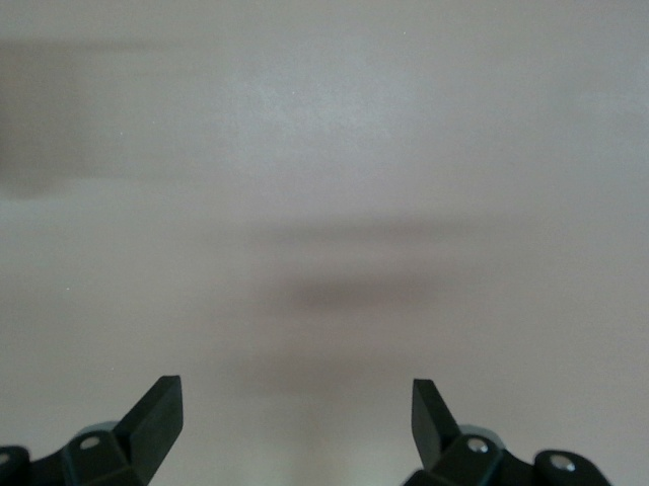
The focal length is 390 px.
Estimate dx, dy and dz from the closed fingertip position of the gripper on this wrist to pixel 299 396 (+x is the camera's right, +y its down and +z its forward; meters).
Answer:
(-0.032, 0.175, 0.441)

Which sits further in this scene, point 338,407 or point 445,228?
point 338,407

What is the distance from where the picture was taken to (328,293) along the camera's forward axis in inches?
22.50

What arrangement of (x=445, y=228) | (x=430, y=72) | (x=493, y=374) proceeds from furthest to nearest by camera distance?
(x=493, y=374)
(x=445, y=228)
(x=430, y=72)

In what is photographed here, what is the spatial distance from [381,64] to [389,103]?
0.051m

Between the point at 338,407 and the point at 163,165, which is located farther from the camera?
the point at 338,407

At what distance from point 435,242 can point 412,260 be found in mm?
41

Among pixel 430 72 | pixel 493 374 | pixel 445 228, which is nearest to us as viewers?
pixel 430 72

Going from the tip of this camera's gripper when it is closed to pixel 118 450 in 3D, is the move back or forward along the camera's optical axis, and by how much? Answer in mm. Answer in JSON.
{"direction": "back", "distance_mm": 55}

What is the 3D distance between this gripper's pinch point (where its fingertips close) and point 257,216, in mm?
410

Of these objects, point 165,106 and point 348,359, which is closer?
point 165,106

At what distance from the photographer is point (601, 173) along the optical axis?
53.0 cm

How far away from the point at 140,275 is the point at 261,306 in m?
0.182

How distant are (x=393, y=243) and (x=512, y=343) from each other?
0.236 m

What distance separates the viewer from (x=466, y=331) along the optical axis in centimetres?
57.9

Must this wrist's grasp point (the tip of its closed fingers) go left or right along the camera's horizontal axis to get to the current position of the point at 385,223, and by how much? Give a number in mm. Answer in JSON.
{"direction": "right", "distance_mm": 93}

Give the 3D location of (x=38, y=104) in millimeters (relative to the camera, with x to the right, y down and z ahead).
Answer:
(-394, -191, 529)

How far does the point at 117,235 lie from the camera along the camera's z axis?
22.13 inches

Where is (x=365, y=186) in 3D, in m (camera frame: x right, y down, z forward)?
(0.053, -0.080, 0.541)

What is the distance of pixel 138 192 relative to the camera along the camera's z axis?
21.63 inches

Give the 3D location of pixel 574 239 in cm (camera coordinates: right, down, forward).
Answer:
(34.9, -0.7, 54.9)

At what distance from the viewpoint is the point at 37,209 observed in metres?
0.557

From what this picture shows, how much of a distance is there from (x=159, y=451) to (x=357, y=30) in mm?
518

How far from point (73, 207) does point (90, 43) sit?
223 mm

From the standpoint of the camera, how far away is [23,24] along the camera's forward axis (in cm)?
51.0

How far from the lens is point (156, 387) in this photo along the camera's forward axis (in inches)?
5.54

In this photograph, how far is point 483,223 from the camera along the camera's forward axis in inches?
21.55
